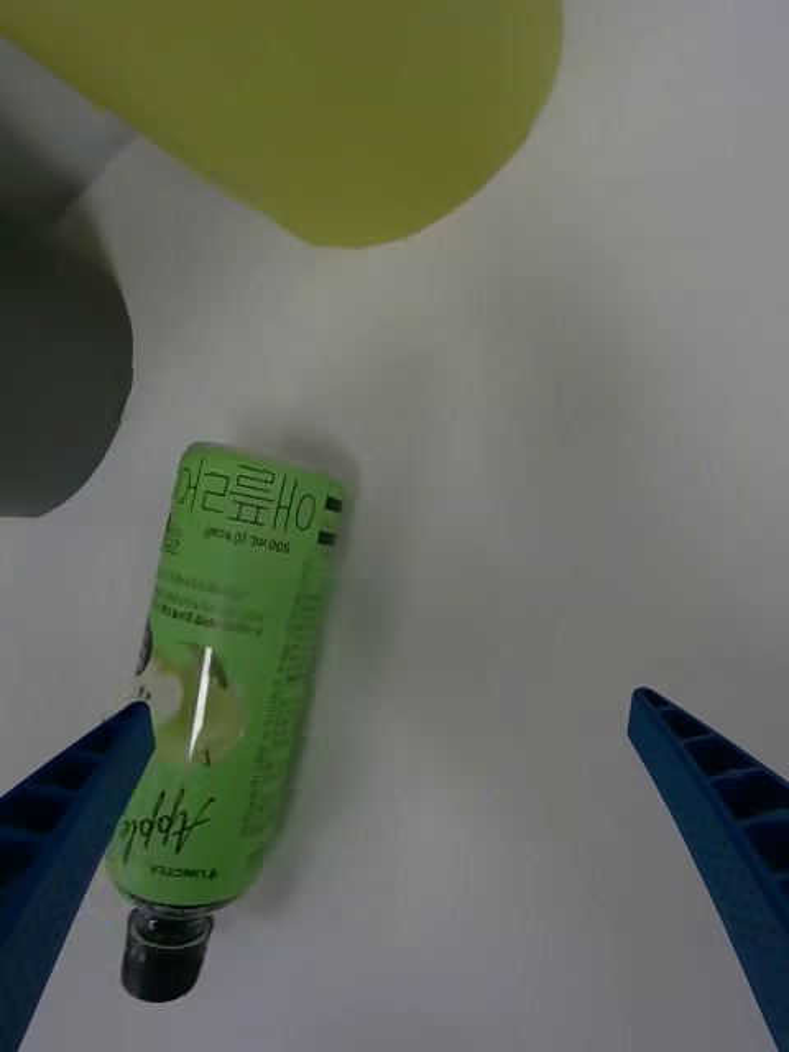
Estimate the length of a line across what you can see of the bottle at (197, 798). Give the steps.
Real span ≈ 19.3 cm
Opposite edges: (155, 1000), (269, 460)
Apparent span = √((269 − 155)² + (1000 − 460)²) = 552 px
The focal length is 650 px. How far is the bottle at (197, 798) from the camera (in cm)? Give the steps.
Distance = focal length × real span / apparent span = 650 × 19.3 / 552 = 22.7 cm
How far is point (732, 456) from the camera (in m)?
0.208
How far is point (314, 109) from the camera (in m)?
0.194
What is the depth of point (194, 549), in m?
0.222
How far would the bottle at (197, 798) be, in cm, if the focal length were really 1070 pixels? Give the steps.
Distance = focal length × real span / apparent span = 1070 × 19.3 / 552 = 37.4 cm
